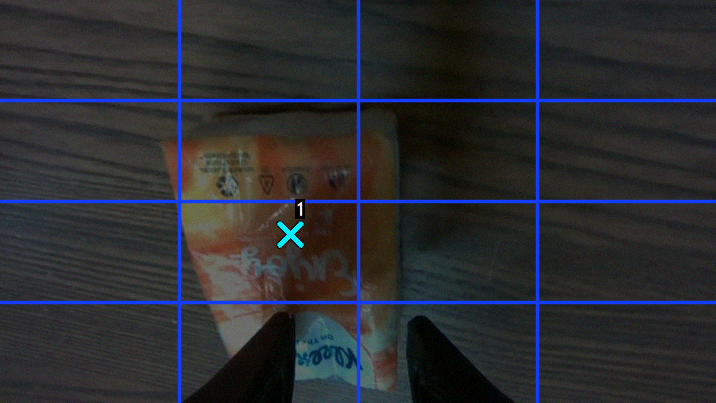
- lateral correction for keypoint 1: Left by 1.6 cm
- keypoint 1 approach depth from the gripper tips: 0.5 cm
